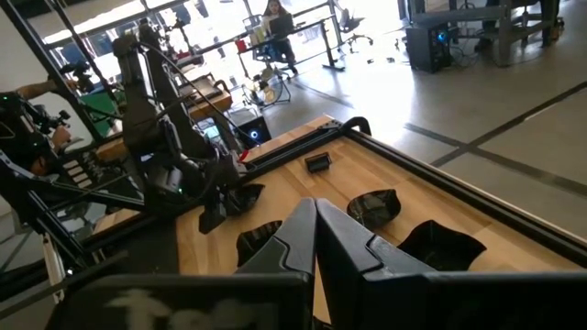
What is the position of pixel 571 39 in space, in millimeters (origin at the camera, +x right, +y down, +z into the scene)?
(2753, -1209, 2915)

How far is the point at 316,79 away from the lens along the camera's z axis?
460.3 centimetres

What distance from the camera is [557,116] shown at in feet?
6.510

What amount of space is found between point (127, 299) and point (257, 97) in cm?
424.3

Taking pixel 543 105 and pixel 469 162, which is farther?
pixel 543 105

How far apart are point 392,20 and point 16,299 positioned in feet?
16.509

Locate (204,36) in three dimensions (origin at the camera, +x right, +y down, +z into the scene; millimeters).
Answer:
(-1152, -1685, 3954)

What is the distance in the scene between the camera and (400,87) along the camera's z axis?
10.893ft

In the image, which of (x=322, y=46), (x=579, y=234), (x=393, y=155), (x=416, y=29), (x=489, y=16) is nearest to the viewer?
(x=393, y=155)

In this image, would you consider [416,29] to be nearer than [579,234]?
No

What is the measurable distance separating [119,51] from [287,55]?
4.041 meters

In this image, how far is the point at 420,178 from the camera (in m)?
0.571

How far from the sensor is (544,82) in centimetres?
242.6

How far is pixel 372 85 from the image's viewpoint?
3620 millimetres

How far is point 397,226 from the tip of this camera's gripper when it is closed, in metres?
0.421

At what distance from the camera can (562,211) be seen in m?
1.362

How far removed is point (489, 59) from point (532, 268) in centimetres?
356.8

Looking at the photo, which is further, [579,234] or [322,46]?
[322,46]

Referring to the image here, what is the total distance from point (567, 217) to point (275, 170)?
140.3 cm

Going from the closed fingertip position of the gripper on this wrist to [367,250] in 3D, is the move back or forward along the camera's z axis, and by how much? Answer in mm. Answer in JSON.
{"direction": "back", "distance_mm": 40}

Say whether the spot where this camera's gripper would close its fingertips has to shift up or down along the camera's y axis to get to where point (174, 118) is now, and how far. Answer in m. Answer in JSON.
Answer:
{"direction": "up", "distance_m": 0.117}

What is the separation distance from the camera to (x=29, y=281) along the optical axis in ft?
2.219

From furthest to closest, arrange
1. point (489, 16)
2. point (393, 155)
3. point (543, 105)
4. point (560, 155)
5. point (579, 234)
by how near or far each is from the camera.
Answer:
point (489, 16) → point (543, 105) → point (560, 155) → point (579, 234) → point (393, 155)

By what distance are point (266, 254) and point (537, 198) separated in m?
1.865

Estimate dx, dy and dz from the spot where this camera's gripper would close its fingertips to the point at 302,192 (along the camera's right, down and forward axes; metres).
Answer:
(0.012, 0.045, 0.551)

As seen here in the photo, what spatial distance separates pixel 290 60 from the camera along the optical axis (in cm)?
434.5

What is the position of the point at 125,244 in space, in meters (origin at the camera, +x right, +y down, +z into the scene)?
(-0.397, 0.194, 0.708)
